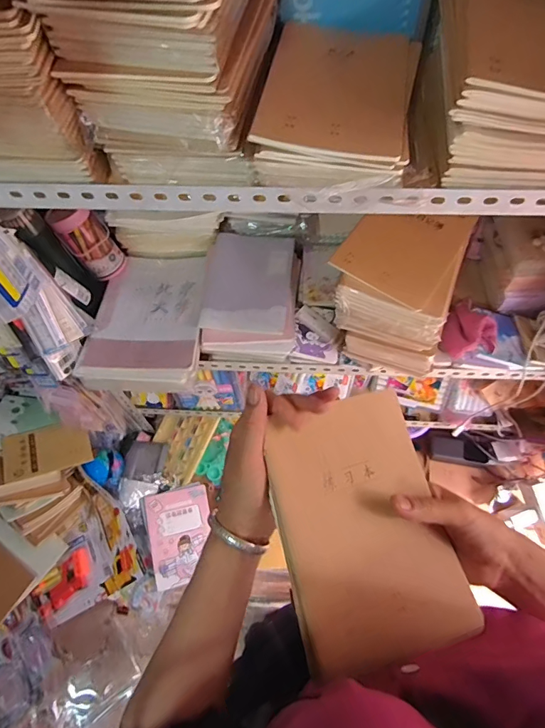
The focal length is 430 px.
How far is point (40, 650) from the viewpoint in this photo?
2.901 feet

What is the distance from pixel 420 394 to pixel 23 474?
0.897 m

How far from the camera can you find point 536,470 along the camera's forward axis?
3.343ft

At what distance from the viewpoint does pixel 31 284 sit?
0.519m

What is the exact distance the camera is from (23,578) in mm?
989

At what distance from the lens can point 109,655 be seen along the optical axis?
123.1cm

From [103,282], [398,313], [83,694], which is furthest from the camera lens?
[83,694]

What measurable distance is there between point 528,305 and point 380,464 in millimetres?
564

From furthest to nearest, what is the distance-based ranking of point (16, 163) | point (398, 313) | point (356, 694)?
point (398, 313) → point (16, 163) → point (356, 694)

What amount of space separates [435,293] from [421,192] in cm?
19.1

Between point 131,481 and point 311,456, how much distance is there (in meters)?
0.797

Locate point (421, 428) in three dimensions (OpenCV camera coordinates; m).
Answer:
(0.358, 0.155, 1.025)

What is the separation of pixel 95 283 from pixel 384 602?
685 mm

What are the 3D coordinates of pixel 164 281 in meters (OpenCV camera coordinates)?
(-0.198, -0.152, 0.782)

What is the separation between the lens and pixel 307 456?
1.160ft

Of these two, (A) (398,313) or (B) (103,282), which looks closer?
(A) (398,313)

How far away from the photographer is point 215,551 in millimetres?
352

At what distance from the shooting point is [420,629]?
0.342 metres

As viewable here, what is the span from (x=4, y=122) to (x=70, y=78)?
2.88 inches

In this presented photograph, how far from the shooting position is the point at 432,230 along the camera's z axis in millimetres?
624

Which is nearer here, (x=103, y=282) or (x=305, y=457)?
(x=305, y=457)

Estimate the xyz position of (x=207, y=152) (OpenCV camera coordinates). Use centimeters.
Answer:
(-6.4, -20.7, 42.0)

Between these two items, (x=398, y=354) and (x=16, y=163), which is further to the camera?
(x=398, y=354)
